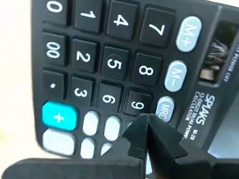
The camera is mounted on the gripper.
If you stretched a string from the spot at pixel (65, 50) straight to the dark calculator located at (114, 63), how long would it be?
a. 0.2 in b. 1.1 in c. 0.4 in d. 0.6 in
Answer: b
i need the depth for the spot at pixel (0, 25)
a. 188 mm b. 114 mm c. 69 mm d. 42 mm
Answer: b
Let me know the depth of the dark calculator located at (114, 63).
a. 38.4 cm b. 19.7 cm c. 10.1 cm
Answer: c
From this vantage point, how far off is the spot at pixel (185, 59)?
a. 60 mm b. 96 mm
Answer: b
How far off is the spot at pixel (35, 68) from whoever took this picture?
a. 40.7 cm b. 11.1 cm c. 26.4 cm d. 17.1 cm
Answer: b
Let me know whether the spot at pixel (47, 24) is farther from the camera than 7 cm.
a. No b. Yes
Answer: b
